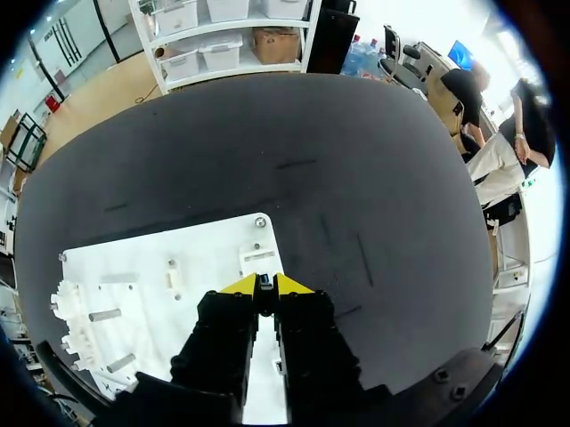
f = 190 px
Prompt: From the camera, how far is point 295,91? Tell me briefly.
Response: The range from the camera to point 295,91 is 9.3 in.

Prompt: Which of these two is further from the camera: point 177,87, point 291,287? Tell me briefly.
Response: Between point 291,287 and point 177,87, the one that lies farther from the camera is point 177,87.

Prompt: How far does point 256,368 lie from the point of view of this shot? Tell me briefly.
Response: The distance between the lens and point 256,368 is 4.7 in.

